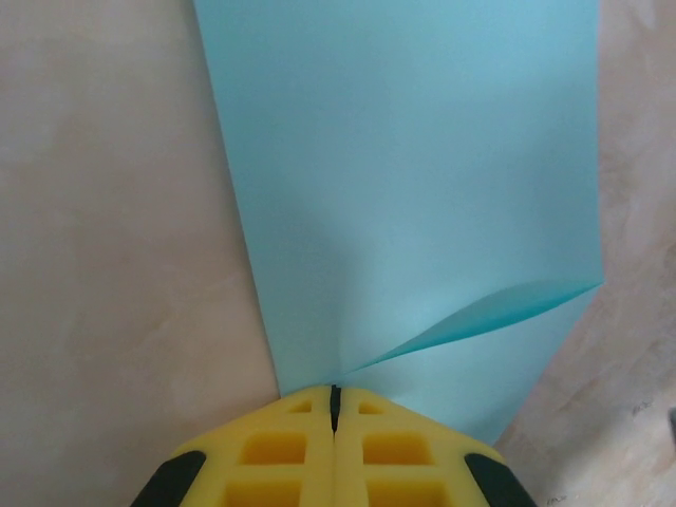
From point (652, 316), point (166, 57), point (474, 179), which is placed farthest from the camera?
point (652, 316)

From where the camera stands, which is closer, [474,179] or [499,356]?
[474,179]

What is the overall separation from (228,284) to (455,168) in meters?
0.05

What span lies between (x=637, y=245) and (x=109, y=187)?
15.1cm

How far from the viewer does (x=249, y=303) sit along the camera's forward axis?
78 millimetres

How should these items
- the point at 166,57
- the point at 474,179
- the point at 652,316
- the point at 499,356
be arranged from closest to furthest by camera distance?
the point at 166,57 < the point at 474,179 < the point at 499,356 < the point at 652,316

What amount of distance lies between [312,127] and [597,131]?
0.08 meters

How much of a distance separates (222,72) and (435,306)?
0.07 m

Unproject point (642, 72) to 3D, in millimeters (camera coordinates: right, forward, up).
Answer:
(84, 111, 50)

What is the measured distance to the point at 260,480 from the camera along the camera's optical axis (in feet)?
0.19

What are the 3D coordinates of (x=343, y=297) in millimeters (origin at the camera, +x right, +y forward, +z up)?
(3, 86, -8)

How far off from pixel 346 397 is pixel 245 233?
38 mm

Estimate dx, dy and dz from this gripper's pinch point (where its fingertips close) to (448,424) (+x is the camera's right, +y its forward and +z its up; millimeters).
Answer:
(31, 17, -10)

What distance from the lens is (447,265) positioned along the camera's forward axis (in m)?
0.10

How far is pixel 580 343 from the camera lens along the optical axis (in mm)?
134

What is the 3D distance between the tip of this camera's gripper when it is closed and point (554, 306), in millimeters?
71

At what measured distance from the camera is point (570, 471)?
0.16m

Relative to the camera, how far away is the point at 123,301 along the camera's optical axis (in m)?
0.07

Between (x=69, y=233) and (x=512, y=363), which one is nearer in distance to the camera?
(x=69, y=233)

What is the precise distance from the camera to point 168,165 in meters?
0.07

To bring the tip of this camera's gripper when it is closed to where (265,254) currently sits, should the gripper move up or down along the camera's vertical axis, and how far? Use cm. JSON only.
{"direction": "up", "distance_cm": 3.5}

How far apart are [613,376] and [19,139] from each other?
0.18 meters

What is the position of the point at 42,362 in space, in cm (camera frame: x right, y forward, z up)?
(-4.6, 6.5, -1.7)

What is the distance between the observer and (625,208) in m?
0.12

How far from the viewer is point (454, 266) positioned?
9.7 cm

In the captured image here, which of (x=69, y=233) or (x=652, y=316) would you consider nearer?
(x=69, y=233)

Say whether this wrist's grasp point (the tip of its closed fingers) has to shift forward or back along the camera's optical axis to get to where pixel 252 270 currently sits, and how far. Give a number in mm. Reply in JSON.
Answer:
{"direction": "back", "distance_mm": 17}
